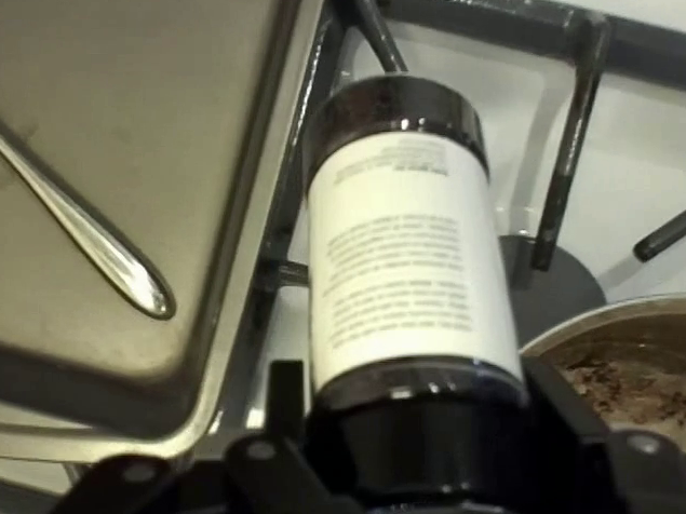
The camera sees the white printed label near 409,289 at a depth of 14.4 cm.
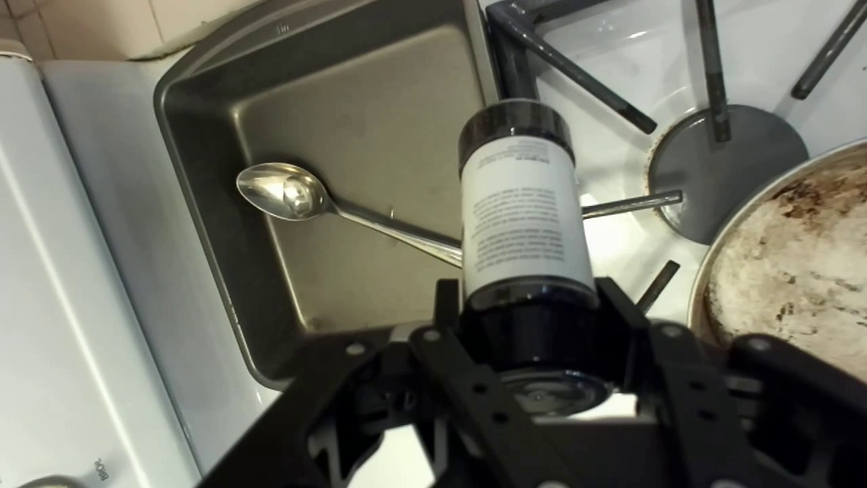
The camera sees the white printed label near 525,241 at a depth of 14.4 cm.
